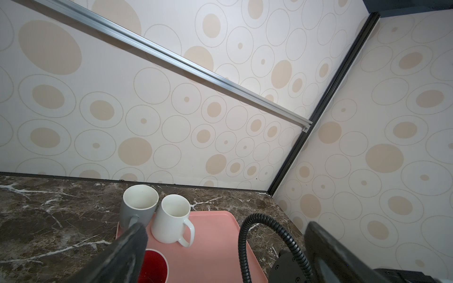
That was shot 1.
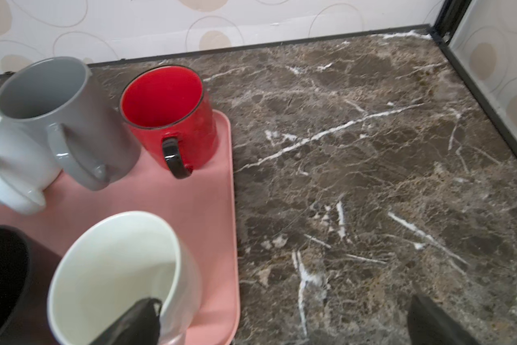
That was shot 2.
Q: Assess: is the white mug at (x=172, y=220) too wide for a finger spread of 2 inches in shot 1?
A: Yes
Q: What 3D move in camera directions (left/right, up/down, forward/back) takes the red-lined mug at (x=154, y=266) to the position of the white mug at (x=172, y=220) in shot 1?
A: Right: 0.4 inches, up: 2.1 inches and forward: 3.1 inches
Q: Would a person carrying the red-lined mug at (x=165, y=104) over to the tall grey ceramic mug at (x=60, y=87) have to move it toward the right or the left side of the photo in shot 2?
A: Left
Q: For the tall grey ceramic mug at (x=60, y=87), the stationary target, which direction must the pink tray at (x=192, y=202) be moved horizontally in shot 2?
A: Left
